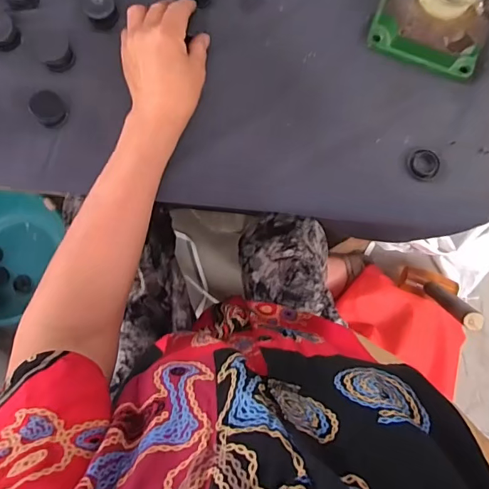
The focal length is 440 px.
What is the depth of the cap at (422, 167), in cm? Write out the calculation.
Edge pixels: (407, 165), (440, 165)
Physical span ≈ 3.4 cm
Apparent span = 440 − 407 = 33 px
Depth = focal length × physical span / apparent span = 440 × 3.4 / 33 = 45.3 cm
